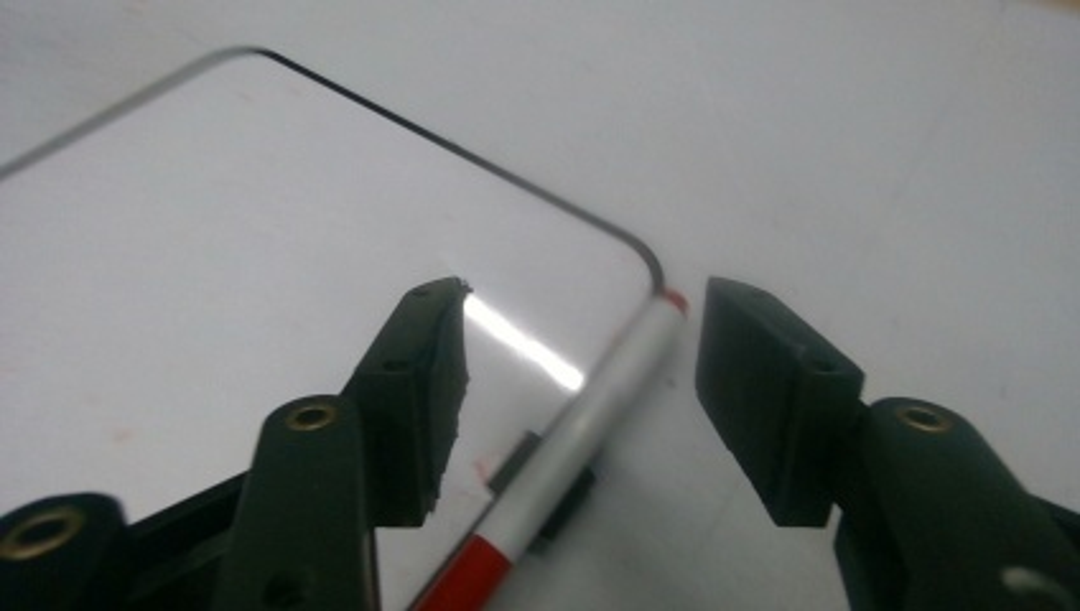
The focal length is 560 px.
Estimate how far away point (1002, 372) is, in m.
0.139
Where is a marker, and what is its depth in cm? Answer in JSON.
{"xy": [497, 543], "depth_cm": 11.5}
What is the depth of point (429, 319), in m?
0.086
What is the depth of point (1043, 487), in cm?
12.3
